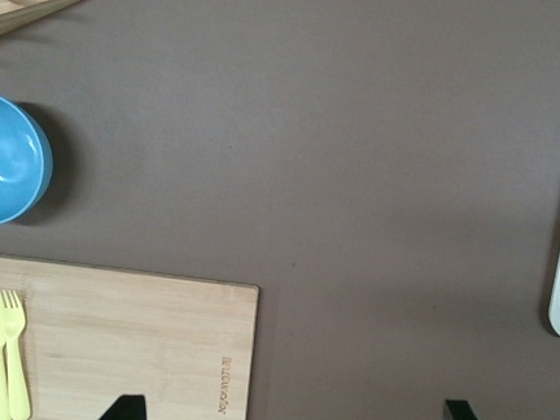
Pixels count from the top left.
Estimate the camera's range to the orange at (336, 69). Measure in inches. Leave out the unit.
not in this picture
